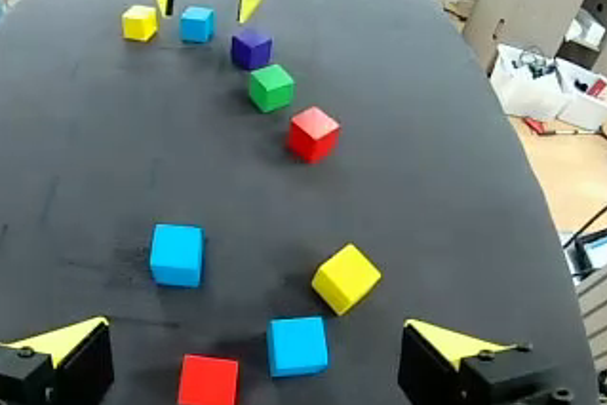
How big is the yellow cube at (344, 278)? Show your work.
True size ≈ 3.7 cm
Opposite edges: (324, 297), (366, 259)
Size in the image = √((366 - 324)² + (297 - 259)²) = 57 px
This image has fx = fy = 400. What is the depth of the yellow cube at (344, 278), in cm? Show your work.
Depth = focal length × true size / size in the image = 400 × 3.7 / 57 = 26.0 cm
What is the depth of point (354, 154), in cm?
35.2
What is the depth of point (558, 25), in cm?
150.1
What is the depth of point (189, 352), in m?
0.24
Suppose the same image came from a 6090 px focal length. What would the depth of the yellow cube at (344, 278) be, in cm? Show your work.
Depth = focal length × true size / size in the image = 6090 × 3.7 / 57 = 395.3 cm
